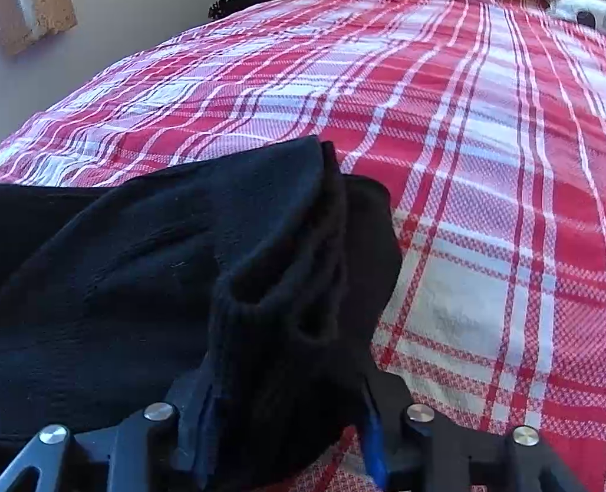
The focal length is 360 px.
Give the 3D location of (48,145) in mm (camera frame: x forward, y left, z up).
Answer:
(316, 280, 112)

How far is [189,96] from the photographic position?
13.58 inches

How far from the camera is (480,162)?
0.213 meters

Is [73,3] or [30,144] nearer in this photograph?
[30,144]

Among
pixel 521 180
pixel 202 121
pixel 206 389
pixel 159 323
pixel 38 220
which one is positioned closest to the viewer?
pixel 206 389

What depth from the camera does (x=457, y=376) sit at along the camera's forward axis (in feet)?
0.408

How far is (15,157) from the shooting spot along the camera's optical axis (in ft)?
1.033

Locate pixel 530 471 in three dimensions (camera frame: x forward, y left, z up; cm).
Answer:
(5.3, -4.8, -4.6)

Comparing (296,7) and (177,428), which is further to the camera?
(296,7)

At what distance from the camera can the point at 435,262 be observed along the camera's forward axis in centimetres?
16.5

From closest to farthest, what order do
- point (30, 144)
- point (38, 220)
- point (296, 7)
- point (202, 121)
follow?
point (38, 220)
point (202, 121)
point (30, 144)
point (296, 7)

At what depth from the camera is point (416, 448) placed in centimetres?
6.7

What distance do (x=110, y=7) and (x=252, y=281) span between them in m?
1.662

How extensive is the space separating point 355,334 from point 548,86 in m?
0.401

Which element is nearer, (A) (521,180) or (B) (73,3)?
(A) (521,180)

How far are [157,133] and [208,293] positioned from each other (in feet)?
0.703

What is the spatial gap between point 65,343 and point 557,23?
1202 mm

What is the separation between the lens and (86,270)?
0.141 meters

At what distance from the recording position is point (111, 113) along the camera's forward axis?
1.146ft

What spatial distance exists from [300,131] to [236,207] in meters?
0.130

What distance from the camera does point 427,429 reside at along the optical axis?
0.227 ft

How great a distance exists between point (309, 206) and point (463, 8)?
0.917 meters

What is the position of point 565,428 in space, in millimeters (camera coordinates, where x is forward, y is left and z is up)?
(98, -101, -69)
